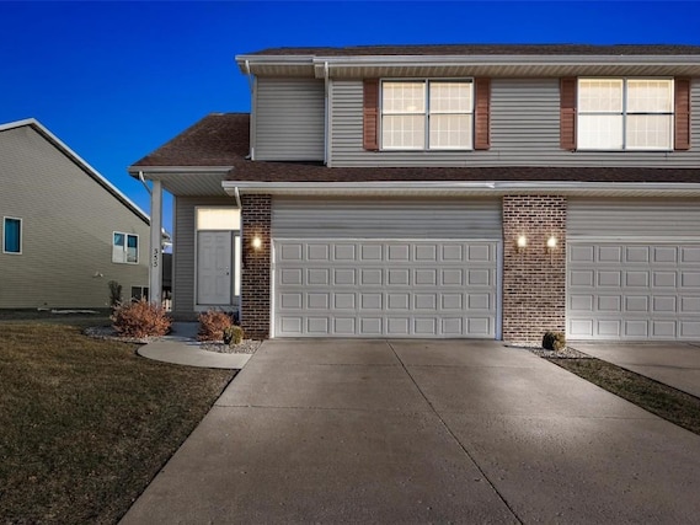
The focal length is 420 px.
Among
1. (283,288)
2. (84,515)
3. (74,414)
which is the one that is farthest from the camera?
(283,288)

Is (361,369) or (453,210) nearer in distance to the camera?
(361,369)

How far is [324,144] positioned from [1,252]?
535 inches

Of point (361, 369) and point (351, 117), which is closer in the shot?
point (361, 369)

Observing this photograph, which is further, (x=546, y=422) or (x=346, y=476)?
(x=546, y=422)

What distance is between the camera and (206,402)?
192 inches

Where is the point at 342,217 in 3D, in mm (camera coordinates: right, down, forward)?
(-157, -962, 8780)

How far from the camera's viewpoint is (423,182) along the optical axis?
8339 mm

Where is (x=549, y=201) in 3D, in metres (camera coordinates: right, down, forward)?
(4.12, -1.27, 8.64)

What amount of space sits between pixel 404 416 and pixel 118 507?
279 cm

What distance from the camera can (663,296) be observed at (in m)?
8.73

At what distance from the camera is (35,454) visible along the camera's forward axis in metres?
3.42

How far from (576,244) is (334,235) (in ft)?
16.6

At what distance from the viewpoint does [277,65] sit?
31.2 feet

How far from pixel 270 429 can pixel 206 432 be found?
0.61 metres

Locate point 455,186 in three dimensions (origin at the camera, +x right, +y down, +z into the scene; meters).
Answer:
(2.12, -1.53, 8.37)

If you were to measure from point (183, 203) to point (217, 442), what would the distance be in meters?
9.27

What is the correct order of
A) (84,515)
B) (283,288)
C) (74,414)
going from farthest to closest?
1. (283,288)
2. (74,414)
3. (84,515)

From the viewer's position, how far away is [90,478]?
3107 millimetres

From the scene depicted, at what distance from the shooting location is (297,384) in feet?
18.6

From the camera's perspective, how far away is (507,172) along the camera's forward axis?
8986 millimetres

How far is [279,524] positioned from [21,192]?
18.3 meters

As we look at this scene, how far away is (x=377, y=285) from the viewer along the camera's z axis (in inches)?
345
